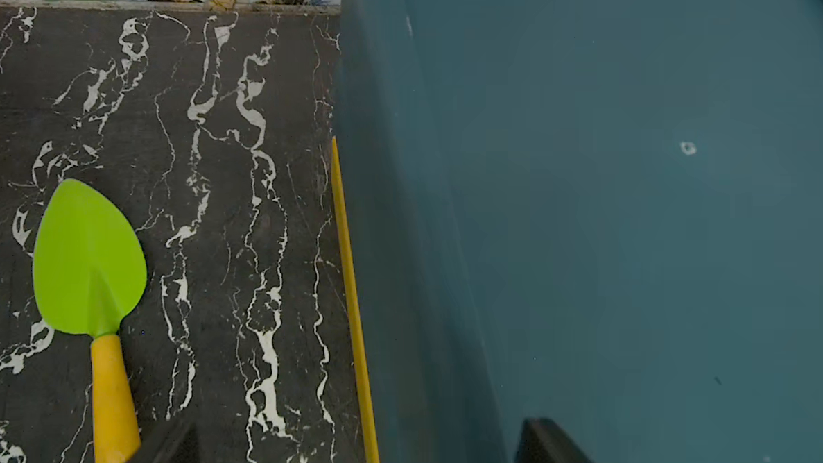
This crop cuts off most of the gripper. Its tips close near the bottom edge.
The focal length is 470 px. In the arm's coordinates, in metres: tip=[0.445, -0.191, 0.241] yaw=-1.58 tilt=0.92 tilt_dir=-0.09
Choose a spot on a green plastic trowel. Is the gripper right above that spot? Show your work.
Green plastic trowel: pixel (88, 271)
Going straight down, the gripper lands at: (324, 425)
Error right in the picture ≈ -0.166 m
Error up in the picture ≈ 0.089 m
Picture right, in the arm's axes = (cos(yaw), sin(yaw)) = (cos(-1.58), sin(-1.58)) = (-0.009, -1.000)
Picture up, in the arm's axes = (-sin(yaw), cos(yaw)) = (1.000, -0.009)
Move = error right × picture right + error up × picture up = -0.166 × (-0.009, -1.000) + 0.089 × (1.000, -0.009) = (0.090, 0.165) m
Goal = tip + move = (0.445, -0.191) + (0.090, 0.165) = (0.535, -0.026) m
Distance to move = √(0.090² + 0.165²) = 0.188 m
Lined up (within 0.02 m)? 0.188 ≥ 0.02, so no
